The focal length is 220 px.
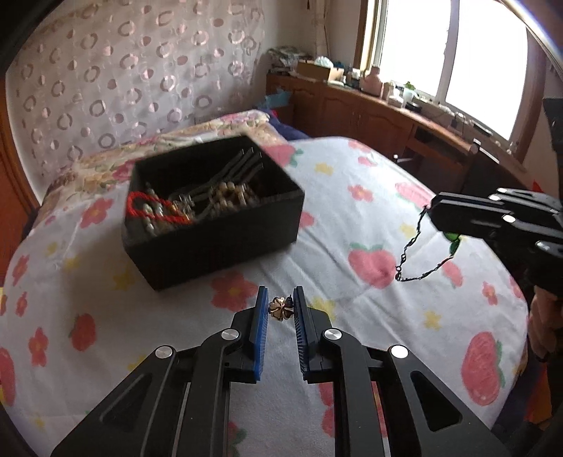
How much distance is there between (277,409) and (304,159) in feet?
0.982

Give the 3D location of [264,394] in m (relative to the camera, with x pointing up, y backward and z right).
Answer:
(-0.096, -0.108, -0.010)

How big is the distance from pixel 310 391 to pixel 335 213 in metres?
0.172

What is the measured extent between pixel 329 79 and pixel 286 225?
1.681 meters

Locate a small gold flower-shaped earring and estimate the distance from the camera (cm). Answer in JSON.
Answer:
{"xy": [280, 308], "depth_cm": 12.3}

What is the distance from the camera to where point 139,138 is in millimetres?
1437

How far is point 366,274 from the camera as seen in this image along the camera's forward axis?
0.571 ft

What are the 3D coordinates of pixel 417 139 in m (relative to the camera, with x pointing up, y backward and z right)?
(0.579, -0.968, 0.790)

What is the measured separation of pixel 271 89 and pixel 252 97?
0.205 meters

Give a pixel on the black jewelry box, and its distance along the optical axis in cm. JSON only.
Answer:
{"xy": [217, 239], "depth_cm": 14.0}

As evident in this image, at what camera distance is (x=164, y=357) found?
6.2cm

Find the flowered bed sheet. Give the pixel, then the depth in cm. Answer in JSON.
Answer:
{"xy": [352, 176], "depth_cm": 28.4}

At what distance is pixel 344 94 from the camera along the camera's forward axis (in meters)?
1.198

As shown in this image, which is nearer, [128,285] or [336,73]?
[128,285]

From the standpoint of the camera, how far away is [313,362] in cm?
6.9

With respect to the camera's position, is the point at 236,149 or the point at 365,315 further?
the point at 236,149

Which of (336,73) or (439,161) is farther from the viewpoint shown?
(336,73)

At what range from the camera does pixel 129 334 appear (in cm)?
12.0

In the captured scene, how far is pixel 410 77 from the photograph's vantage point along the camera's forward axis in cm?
112.7

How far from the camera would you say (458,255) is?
198mm
